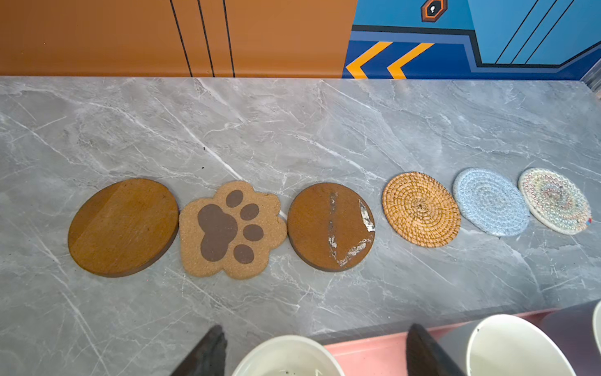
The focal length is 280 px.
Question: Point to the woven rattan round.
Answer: (421,209)

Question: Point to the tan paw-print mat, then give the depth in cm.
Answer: (231,230), 33.2cm

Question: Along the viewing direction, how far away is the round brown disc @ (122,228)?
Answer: About 32.0cm

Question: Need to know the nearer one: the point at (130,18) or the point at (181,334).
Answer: The point at (181,334)

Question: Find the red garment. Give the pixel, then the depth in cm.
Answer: Can't see any red garment

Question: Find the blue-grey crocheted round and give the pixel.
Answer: (490,201)

